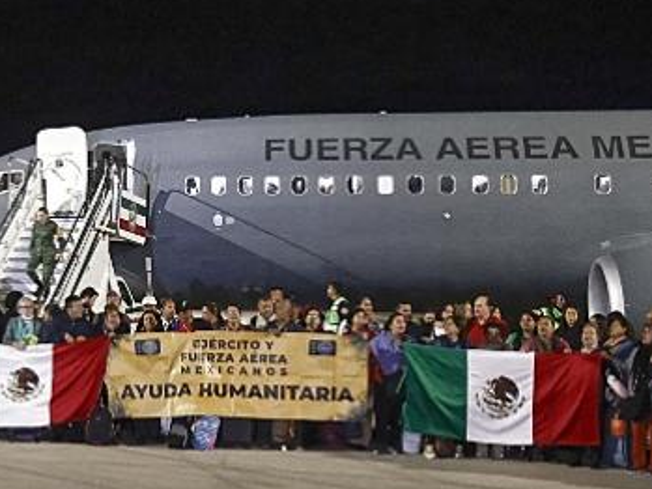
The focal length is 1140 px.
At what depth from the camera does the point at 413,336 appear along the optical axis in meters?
14.2

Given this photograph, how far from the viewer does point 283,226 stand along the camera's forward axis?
21.3m

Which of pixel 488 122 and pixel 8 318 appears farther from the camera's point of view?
pixel 488 122

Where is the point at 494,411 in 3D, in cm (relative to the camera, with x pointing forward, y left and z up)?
(1336, -188, -190)

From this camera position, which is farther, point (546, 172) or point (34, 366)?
point (546, 172)

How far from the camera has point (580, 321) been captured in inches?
575

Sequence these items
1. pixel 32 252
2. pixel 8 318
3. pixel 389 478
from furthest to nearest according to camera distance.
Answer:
1. pixel 32 252
2. pixel 8 318
3. pixel 389 478

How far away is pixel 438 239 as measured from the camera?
70.0 feet

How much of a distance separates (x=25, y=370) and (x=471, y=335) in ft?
17.9

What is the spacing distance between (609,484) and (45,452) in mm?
6019

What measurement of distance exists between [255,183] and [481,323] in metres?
7.94

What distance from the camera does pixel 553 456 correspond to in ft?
44.2

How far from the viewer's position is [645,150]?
21651 mm

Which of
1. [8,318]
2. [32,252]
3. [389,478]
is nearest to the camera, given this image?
[389,478]

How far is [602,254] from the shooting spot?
70.1ft

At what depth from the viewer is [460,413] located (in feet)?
43.8

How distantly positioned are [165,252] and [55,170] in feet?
8.57

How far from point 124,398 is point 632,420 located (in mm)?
5681

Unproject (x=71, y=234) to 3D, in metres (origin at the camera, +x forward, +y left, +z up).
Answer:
(19.31, 4.36, 0.18)

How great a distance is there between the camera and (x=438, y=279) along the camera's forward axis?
21.7 metres

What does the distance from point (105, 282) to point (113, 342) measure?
646 cm

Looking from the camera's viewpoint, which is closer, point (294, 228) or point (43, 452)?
point (43, 452)

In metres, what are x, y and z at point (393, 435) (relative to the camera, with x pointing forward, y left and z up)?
(13.80, -0.78, -2.28)
